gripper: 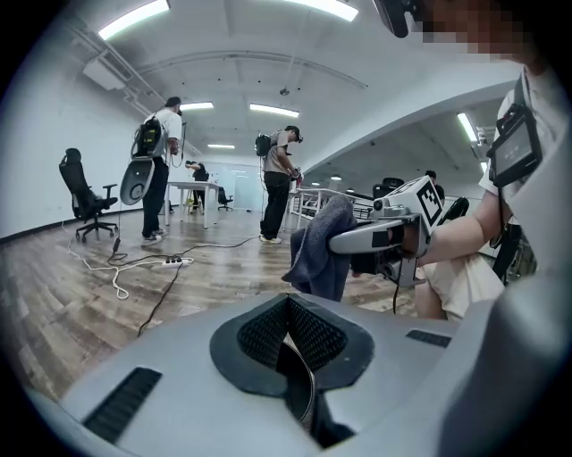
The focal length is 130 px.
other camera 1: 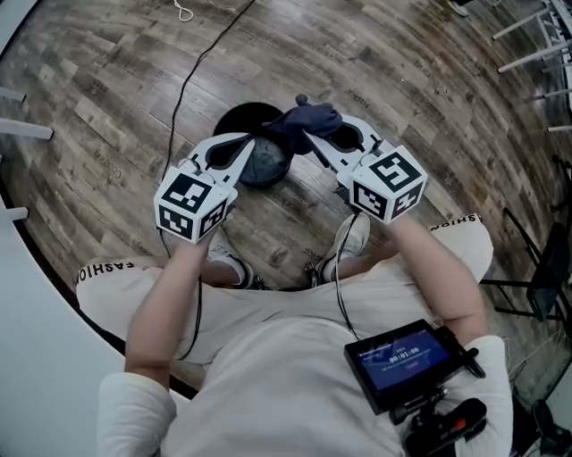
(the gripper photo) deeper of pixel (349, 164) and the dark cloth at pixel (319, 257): pixel (349, 164)
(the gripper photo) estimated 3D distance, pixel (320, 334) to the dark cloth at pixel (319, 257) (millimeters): 95
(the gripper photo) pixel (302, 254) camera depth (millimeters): 159
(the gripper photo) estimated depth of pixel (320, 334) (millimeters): 69
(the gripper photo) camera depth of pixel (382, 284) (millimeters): 918
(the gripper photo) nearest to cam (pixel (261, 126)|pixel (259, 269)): pixel (259, 269)
